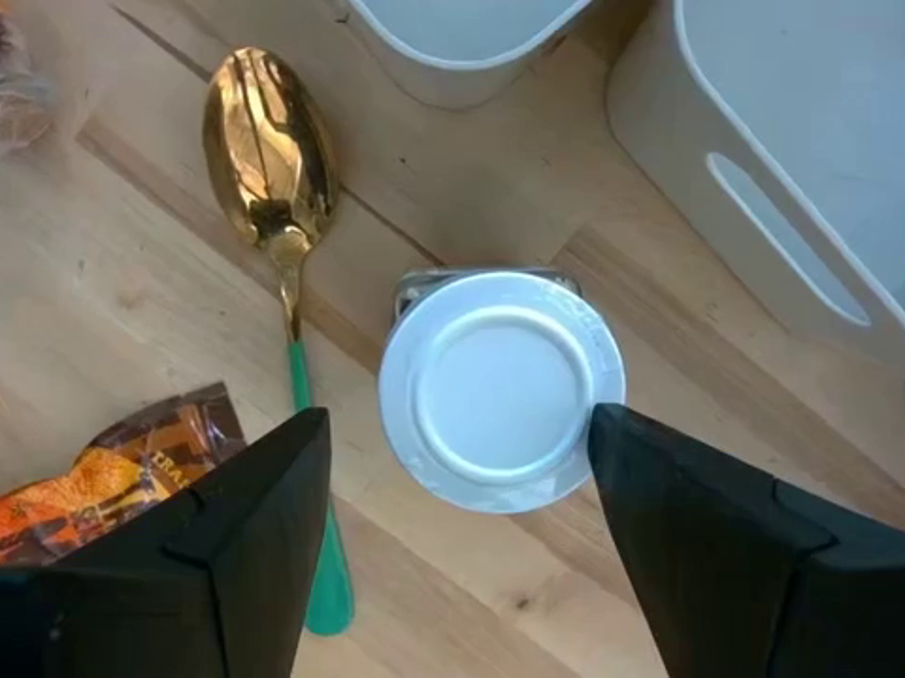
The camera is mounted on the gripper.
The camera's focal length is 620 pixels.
> In the real world, how wide is the white-lidded jar, in millimetres?
45 mm
> Give me the range from the camera to the green handle. In millimetres, please.
227 mm
> How long would a straight line from the white-lidded jar at [498, 388] to the bins at [872, 172] be, in millimetres?
179 mm
> Which is nearest the camera out of the white-lidded jar and the bins?
the white-lidded jar
